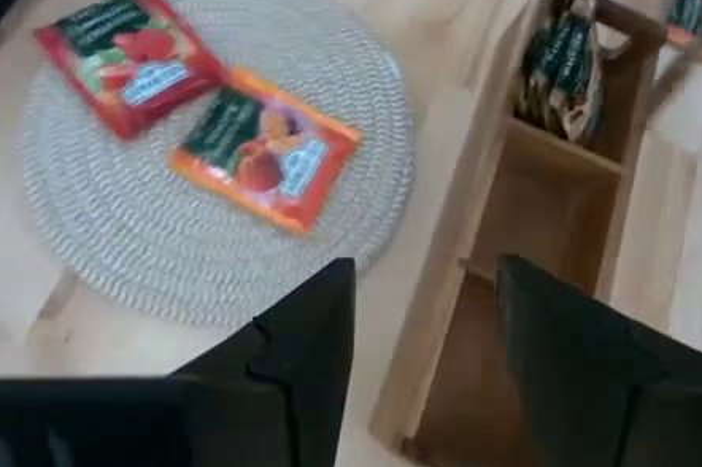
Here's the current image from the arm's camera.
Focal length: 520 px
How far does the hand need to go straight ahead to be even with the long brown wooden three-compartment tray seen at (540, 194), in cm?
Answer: Still 17.9 centimetres.
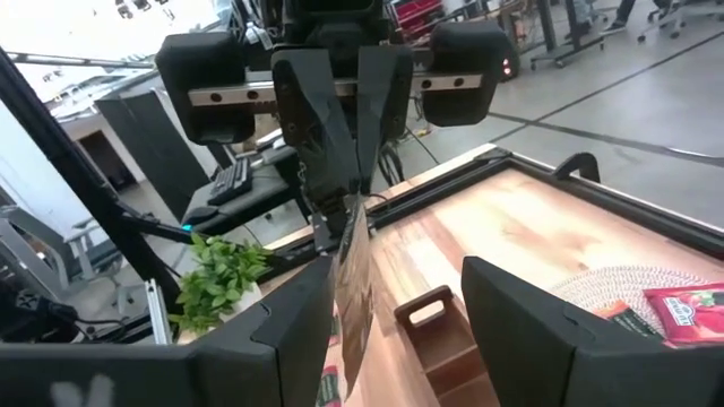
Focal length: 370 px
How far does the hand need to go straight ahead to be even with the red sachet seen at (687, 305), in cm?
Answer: Still 18.5 centimetres.
